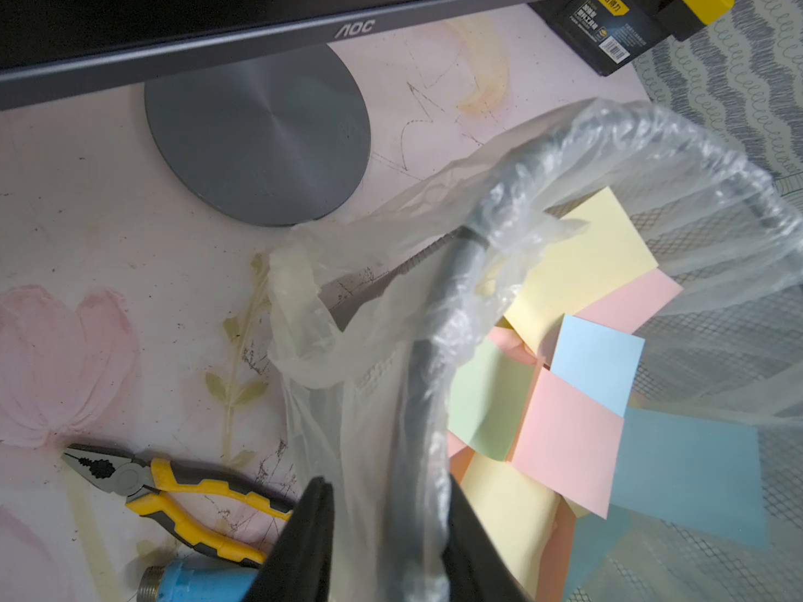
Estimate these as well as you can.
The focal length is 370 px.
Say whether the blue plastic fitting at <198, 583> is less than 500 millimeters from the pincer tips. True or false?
True
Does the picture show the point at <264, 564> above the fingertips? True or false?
False
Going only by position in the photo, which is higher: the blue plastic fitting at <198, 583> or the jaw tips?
The jaw tips
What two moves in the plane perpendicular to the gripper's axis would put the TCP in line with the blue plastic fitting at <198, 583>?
128 millimeters to the left, 200 millimeters down
